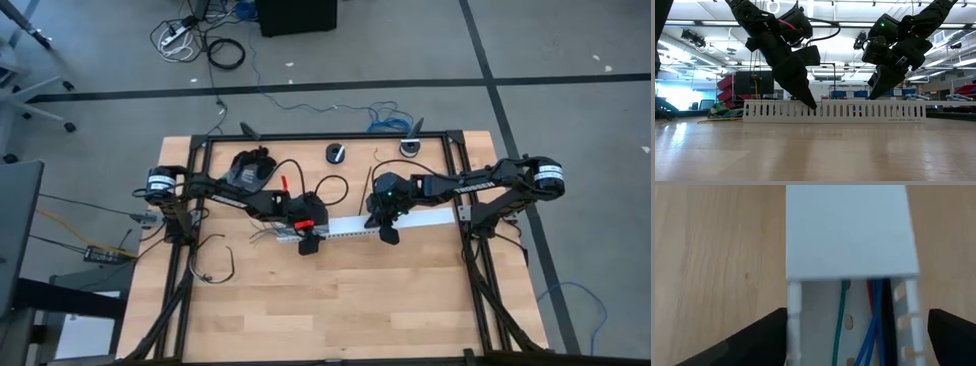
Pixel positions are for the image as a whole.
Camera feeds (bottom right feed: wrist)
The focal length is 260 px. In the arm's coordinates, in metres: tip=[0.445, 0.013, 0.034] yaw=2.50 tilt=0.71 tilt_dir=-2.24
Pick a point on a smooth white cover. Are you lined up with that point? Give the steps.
Smooth white cover: at (849, 208)
Spot straight below the gripper: (859, 327)
Offset right in the image ~ -0.006 m
Offset up in the image ~ 0.038 m
Image right, in the arm's axes = (cos(yaw), sin(yaw)) = (cos(2.50), sin(2.50)) = (-0.801, 0.598)
Image up, in the arm's axes = (-sin(yaw), cos(yaw)) = (-0.598, -0.801)
Move = offset right * image right + offset up * image up = -0.006 * (-0.801, 0.598) + 0.038 * (-0.598, -0.801) = (-0.018, -0.034) m
Target = tip + move = (0.445, 0.013) + (-0.018, -0.034) = (0.427, -0.021) m
Distance to move = sqrt((-0.018)**2 + (-0.034)**2) = 0.038 m
Lined up (within 0.02 m)? 0.038 >= 0.02, so no
